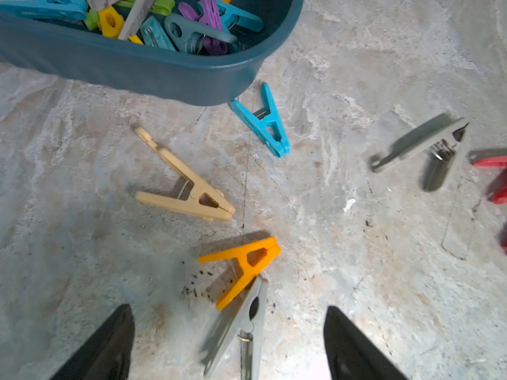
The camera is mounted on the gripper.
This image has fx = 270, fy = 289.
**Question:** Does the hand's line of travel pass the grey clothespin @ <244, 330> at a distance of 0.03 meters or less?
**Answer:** nope

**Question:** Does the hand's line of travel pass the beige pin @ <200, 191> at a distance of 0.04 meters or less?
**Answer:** yep

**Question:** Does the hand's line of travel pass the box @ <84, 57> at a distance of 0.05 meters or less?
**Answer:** nope

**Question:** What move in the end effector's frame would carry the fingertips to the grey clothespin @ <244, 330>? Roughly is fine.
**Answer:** right by 1 centimeter, then down by 6 centimeters, then forward by 3 centimeters

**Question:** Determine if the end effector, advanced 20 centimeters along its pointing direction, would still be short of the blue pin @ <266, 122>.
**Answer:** nope

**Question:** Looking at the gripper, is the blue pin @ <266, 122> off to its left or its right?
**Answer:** right

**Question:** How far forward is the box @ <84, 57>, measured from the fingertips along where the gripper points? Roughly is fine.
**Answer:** about 8 centimeters

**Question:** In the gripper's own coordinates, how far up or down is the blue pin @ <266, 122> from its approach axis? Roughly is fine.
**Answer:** up by 3 centimeters

